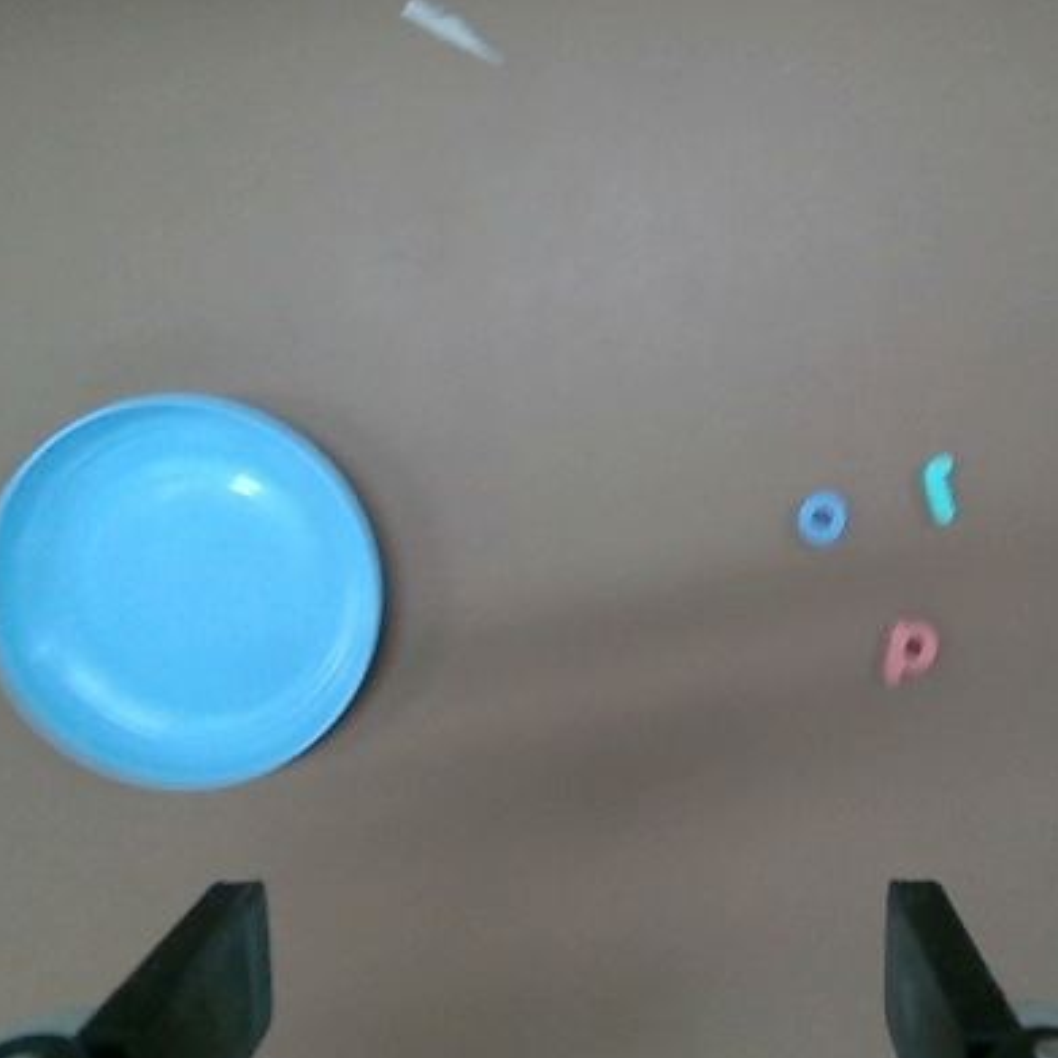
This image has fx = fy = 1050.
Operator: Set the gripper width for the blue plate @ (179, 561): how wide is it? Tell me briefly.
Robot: Width-wise, the blue plate @ (179, 561) comes in at 19.6 cm.
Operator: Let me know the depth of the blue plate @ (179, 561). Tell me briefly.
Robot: The depth of the blue plate @ (179, 561) is 53.9 cm.
